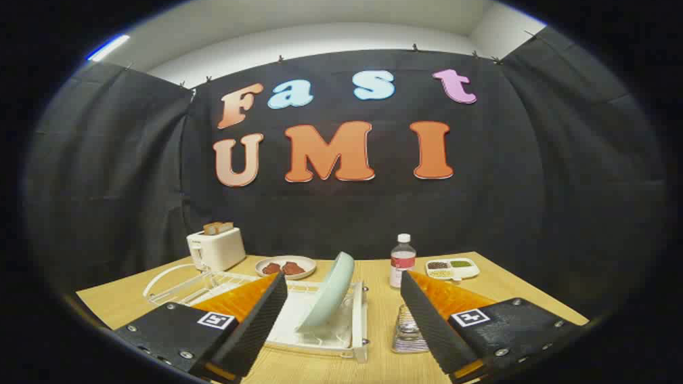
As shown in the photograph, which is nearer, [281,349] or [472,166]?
[281,349]

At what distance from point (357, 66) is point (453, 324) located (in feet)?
3.211

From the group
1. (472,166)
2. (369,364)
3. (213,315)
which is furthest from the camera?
(472,166)

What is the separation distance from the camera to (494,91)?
702 mm

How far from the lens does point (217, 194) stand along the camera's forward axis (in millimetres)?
860

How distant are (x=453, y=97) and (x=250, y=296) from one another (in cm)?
95.4

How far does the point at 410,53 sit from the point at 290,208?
0.924 m

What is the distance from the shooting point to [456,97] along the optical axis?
0.733 m

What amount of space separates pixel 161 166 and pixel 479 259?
142.6 centimetres

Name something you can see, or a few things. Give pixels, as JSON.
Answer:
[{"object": "white dish rack", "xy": [331, 332]}, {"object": "wooden table", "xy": [385, 373]}]

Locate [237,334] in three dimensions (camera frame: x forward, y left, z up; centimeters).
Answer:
(6.2, 4.0, -6.3)

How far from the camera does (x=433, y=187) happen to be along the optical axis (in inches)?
29.57

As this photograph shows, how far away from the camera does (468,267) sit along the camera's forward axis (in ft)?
1.887

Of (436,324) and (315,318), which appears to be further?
(315,318)

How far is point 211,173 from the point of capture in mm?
866

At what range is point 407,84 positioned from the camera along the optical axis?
0.759 m

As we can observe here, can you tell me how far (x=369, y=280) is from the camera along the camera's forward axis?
600mm

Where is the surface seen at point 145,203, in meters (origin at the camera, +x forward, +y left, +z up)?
(0.729, 0.909, -0.050)
